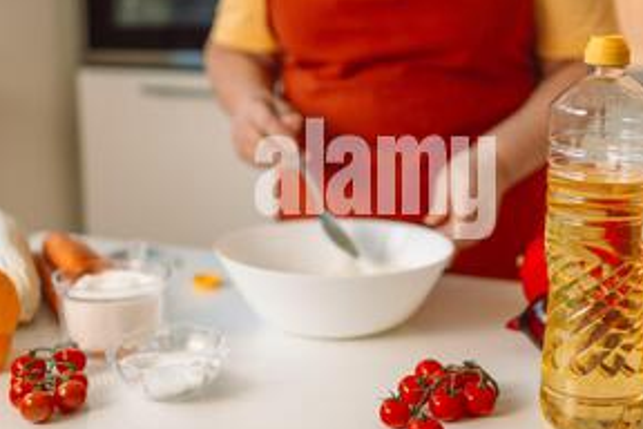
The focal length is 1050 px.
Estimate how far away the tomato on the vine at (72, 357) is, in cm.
86.2
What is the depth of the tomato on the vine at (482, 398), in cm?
80.5
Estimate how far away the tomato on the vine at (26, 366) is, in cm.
82.5
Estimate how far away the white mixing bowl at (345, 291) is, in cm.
95.1
